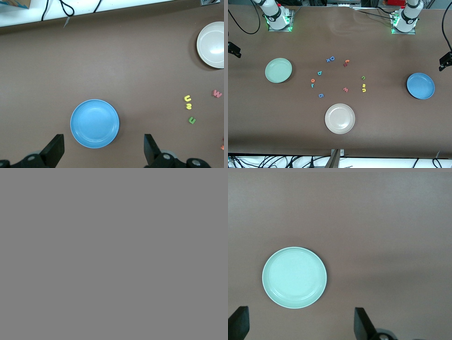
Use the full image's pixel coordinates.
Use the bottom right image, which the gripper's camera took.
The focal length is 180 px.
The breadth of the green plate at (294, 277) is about 201 millimetres.
